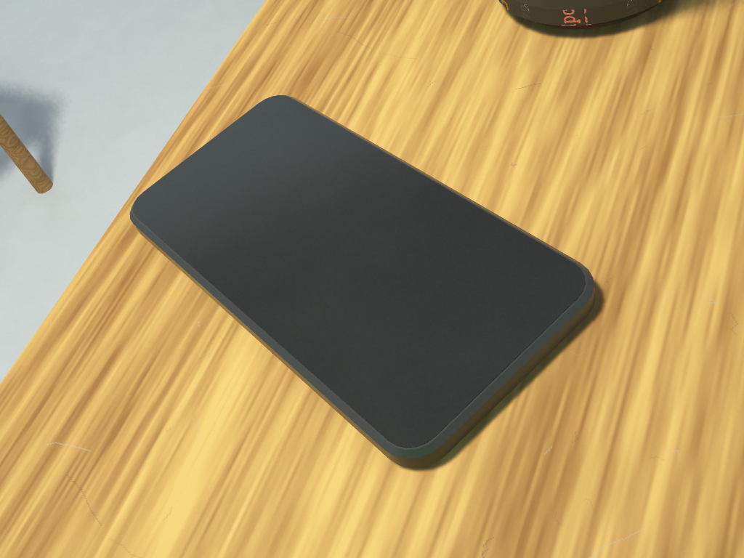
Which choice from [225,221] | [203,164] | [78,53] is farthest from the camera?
[78,53]

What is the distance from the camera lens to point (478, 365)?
0.726ft

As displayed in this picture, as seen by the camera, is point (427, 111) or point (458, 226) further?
point (427, 111)

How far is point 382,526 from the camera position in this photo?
0.210 m

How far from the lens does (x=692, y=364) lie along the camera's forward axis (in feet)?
0.705

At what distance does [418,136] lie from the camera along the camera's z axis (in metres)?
0.293

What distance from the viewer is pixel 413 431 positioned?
21.4cm

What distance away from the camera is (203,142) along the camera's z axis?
323 millimetres

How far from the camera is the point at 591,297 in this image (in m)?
0.228

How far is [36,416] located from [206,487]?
65 mm

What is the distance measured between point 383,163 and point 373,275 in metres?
0.045

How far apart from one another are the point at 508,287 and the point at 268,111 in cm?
12.1

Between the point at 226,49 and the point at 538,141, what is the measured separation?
1.318 metres

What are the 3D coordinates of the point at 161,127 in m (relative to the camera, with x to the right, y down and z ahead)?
(-0.334, -0.241, 1.421)

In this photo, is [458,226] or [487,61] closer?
[458,226]

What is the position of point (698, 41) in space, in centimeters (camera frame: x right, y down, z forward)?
(10.4, -7.6, 28.5)

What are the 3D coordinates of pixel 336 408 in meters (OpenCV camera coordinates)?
(-0.009, 0.033, 0.229)

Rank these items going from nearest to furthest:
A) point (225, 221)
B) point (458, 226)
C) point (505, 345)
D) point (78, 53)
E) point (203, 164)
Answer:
point (505, 345), point (458, 226), point (225, 221), point (203, 164), point (78, 53)

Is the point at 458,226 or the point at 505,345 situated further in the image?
the point at 458,226

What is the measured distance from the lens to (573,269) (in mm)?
232

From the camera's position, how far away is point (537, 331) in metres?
0.223

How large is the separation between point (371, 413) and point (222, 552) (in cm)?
4.9

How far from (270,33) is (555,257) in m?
0.176
